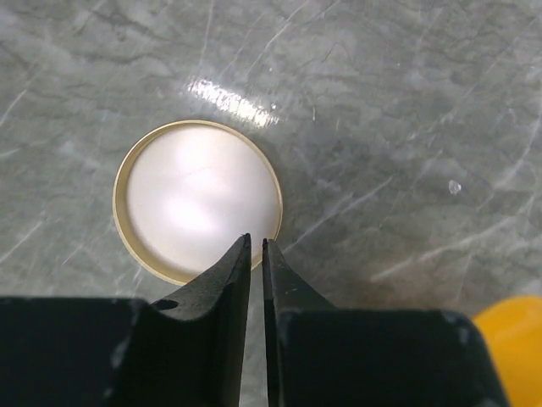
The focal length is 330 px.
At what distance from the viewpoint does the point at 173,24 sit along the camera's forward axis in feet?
0.532

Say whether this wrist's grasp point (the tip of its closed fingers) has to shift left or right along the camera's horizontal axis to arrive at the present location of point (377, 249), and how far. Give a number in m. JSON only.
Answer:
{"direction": "right", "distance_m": 0.064}

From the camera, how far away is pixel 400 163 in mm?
172

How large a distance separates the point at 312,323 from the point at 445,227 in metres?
0.170

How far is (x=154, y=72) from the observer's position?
16.6 cm

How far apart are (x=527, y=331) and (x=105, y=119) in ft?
0.704

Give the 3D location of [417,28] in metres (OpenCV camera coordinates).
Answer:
(0.072, -0.087, 0.160)

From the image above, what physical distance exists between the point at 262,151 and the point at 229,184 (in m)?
0.024

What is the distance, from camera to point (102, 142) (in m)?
0.173

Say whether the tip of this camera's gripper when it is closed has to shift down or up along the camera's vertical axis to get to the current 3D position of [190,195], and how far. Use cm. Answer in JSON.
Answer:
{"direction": "up", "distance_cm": 2.3}

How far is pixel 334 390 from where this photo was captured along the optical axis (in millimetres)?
30

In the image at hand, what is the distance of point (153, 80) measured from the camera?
0.167 m

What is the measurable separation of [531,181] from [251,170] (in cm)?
14.7

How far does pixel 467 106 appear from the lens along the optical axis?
6.55 inches

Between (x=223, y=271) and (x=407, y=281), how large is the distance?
125 mm

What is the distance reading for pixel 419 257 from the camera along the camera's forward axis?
0.181 meters

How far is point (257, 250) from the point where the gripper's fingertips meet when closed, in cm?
3.0

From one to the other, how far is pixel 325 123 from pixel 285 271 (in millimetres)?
95

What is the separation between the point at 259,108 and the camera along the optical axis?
6.63 inches

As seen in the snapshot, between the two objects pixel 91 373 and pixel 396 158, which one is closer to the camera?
pixel 91 373

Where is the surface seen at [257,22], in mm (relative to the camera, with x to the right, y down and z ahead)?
(-6, -90, 161)

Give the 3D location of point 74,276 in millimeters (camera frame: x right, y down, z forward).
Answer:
(-111, 40, 187)

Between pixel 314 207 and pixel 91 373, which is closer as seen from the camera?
pixel 91 373

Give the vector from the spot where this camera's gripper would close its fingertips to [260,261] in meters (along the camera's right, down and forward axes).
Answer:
(0.001, 0.013, 0.032)
